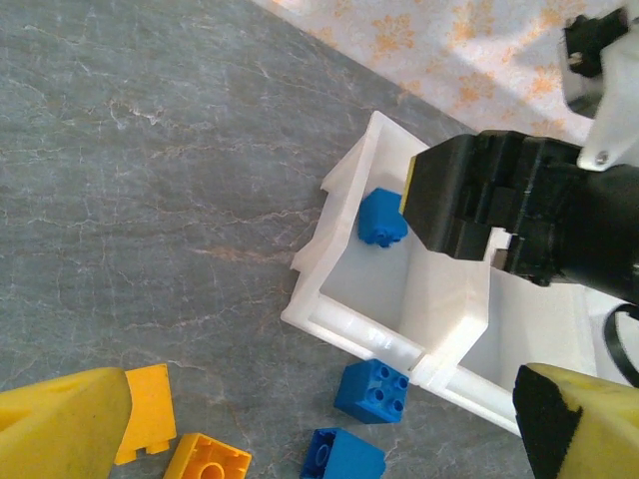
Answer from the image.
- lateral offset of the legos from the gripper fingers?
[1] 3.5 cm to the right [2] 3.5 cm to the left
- 1
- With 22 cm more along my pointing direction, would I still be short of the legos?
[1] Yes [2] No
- 2
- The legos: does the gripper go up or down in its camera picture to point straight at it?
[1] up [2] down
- 2
